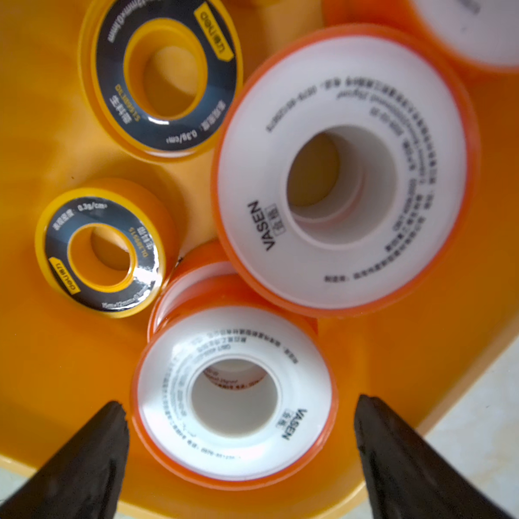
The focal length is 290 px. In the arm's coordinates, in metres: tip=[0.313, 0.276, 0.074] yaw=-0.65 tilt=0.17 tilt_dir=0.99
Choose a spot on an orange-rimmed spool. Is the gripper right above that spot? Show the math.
Orange-rimmed spool: at (305, 386)
Going straight down, the gripper lands at: (245, 381)
Gap right in the image ≈ 0.021 m
Gap up in the image ≈ 0.004 m
Image right, in the arm's axes = (cos(yaw), sin(yaw)) = (cos(-0.65), sin(-0.65)) = (0.796, -0.605)
Image up, in the arm's axes = (-sin(yaw), cos(yaw)) = (0.605, 0.796)
Move = gap right × image right + gap up × image up = 0.021 × (0.796, -0.605) + 0.004 × (0.605, 0.796) = (0.019, -0.010) m
Goal = tip + move = (0.313, 0.276) + (0.019, -0.010) = (0.332, 0.266) m
Length of the move = √(0.019² + (-0.010)²) = 0.021 m
Lined up (within 0.02 m)? 0.021 ≥ 0.02, so no
